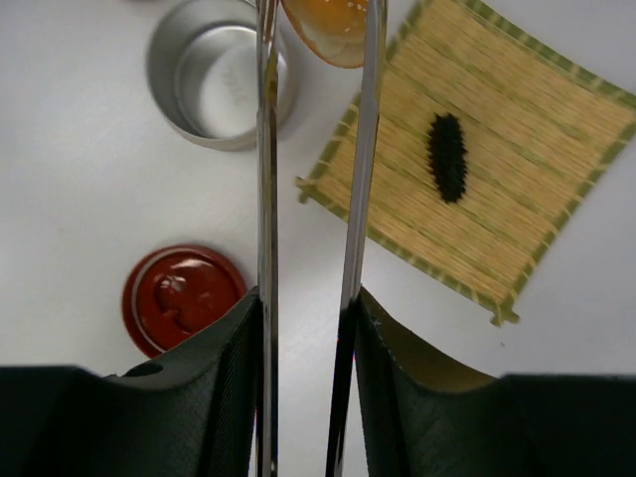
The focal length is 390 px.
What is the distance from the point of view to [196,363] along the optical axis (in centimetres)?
7.7

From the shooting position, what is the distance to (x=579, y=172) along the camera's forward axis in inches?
12.94

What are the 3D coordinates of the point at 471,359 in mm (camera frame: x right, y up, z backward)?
(143, -110, -361)

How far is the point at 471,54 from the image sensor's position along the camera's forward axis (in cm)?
32.3

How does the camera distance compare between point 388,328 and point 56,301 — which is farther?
point 56,301

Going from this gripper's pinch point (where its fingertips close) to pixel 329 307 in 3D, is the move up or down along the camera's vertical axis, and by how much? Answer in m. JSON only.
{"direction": "down", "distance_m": 0.041}

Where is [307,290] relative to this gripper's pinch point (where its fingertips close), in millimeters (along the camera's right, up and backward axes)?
(-6, -25, -213)

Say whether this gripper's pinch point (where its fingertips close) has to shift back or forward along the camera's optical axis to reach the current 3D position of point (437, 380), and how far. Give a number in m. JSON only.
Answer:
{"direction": "back", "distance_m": 0.083}

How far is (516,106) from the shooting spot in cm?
32.7

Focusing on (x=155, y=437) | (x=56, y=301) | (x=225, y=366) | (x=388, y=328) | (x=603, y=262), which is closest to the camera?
(x=155, y=437)

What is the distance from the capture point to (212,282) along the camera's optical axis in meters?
0.358

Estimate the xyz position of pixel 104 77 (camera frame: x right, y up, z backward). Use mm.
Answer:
(-193, 149, -348)

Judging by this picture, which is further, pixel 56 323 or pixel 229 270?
pixel 56 323

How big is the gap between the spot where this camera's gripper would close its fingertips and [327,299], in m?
0.216

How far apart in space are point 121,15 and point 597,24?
40.7 cm

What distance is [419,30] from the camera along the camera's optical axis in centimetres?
31.9

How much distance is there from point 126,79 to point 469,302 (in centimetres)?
37.1

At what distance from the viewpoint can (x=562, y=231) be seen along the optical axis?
341 millimetres

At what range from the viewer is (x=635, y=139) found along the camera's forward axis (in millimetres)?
323

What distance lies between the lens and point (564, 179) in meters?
0.331

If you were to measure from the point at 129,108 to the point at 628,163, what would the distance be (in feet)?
1.447

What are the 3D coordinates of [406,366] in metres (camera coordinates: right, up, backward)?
(0.018, -0.025, -0.077)

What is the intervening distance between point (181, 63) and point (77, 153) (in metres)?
0.131

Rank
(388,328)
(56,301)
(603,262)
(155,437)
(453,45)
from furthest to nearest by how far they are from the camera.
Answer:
(56,301), (603,262), (453,45), (388,328), (155,437)

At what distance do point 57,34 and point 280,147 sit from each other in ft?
0.742

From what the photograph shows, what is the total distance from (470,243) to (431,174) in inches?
2.76

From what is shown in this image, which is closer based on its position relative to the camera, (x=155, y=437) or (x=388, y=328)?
(x=155, y=437)
